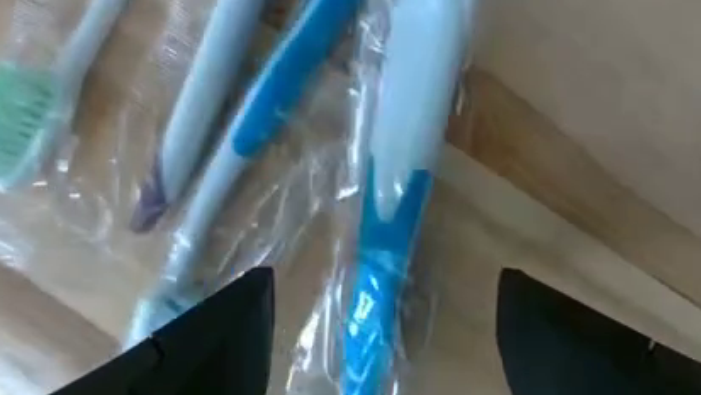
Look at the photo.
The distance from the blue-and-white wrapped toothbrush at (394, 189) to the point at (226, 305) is four centimetres.
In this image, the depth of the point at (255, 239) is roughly thirteen centimetres.
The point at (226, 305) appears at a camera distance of nine centimetres.
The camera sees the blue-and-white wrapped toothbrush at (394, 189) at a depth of ten centimetres.
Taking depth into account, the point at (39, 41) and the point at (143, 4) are three centimetres apart.
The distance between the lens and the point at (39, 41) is thirteen centimetres.
